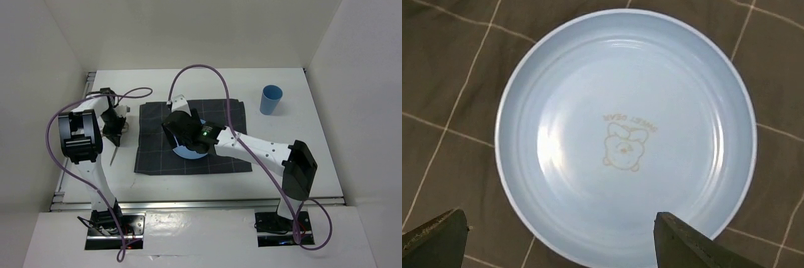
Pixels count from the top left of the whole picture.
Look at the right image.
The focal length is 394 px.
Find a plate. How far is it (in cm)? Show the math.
Pixel: (625, 139)
Endpoints: (508, 199), (740, 78)
Apparent size = √((740 − 508)² + (199 − 78)²) = 262 px
Physical size ≈ 19.9 cm
Distance = focal length × physical size ÷ apparent size = 394 × 19.9 ÷ 262 = 29.9 cm
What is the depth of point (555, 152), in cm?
31.4
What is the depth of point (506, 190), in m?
0.29
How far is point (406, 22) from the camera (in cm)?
30.7
